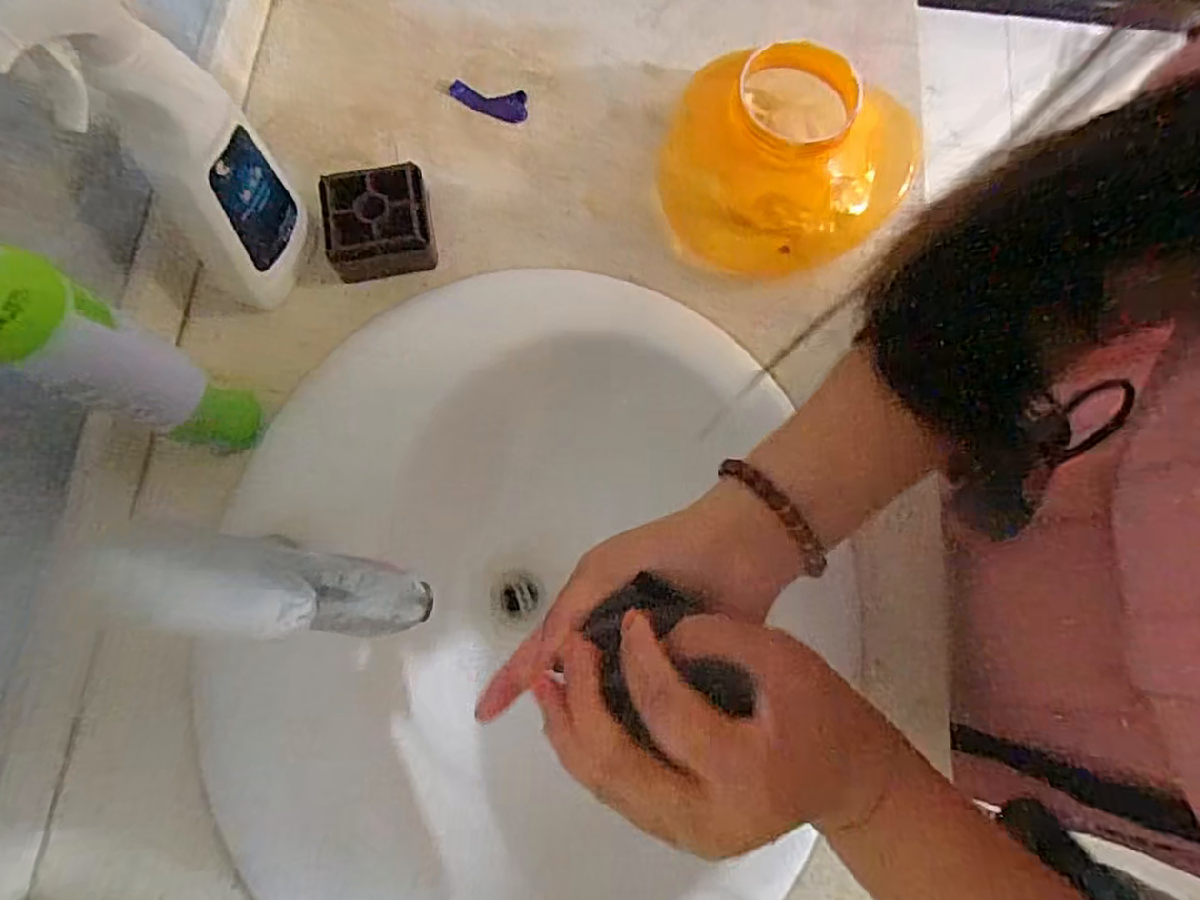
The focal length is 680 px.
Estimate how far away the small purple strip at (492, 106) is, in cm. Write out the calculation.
Opposite edges: (447, 94), (527, 107)
True size ≈ 7.0 cm
Size in the image = √((527 − 447)² + (107 − 94)²) = 81 px
Distance = focal length × true size / size in the image = 680 × 7.0 / 81 = 58.8 cm
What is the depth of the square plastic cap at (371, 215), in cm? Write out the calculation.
Opposite edges: (366, 168), (385, 279)
True size ≈ 8.9 cm
Size in the image = √((385 − 366)² + (279 − 168)²) = 113 px
Distance = focal length × true size / size in the image = 680 × 8.9 / 113 = 53.6 cm
